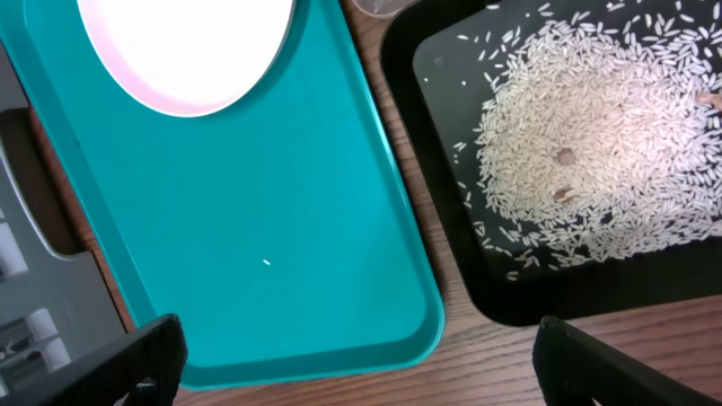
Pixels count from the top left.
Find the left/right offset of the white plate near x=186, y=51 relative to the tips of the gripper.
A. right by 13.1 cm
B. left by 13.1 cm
B

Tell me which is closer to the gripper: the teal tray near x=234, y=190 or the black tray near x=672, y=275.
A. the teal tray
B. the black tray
B

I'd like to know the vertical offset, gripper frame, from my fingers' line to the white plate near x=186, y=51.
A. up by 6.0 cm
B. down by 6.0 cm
A

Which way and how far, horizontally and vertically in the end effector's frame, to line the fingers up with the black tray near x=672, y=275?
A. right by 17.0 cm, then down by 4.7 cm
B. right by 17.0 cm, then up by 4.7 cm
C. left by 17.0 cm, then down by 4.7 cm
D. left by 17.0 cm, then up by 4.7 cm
A

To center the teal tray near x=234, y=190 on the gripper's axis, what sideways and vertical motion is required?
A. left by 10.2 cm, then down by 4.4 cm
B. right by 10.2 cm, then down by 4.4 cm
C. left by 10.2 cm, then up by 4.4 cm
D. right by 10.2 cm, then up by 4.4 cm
A

